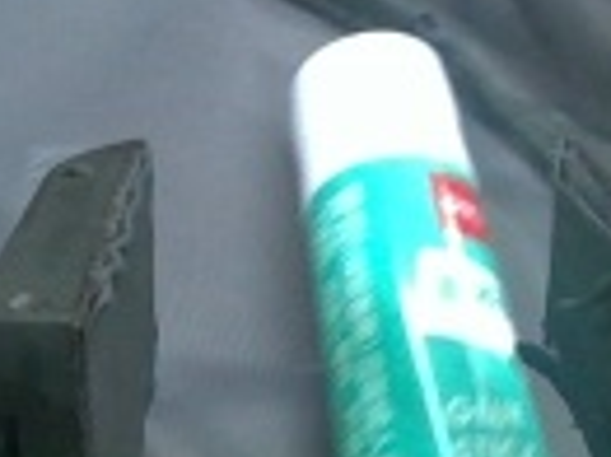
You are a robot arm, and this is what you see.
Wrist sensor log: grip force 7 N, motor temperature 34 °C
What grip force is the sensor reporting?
7 N
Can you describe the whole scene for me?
A glue stick with a white cap and a green label lies on grey fabric, and its label has a small red patch. Dark gripper jaws show at the left and right edges, with a clear gap between the left one and the glue stick. The picture is rather blurry.
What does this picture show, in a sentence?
It shows a blurry close-up of a green and white glue stick on grey fabric between the dark jaws of a gripper.
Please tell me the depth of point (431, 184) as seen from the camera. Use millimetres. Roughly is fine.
140 millimeters.
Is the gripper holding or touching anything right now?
It doesn't look like it's gripping anything.
